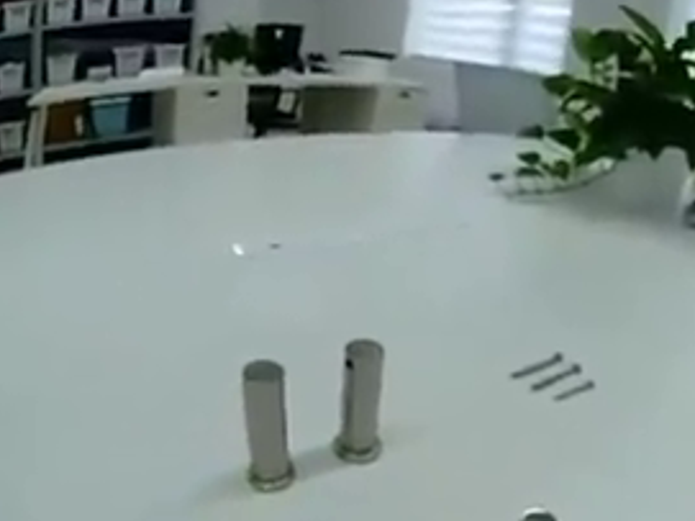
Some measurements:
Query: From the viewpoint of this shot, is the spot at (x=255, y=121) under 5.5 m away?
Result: Yes
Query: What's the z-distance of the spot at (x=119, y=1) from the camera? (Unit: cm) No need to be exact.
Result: Estimated at 429 cm.
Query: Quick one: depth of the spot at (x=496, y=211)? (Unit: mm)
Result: It's about 732 mm away.
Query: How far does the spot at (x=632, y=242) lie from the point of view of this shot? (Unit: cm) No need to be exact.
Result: Somewhere near 68 cm.
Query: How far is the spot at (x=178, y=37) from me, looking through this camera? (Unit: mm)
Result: Somewhere near 4745 mm.
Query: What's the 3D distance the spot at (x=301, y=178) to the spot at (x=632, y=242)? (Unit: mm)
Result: Best guess: 488 mm.
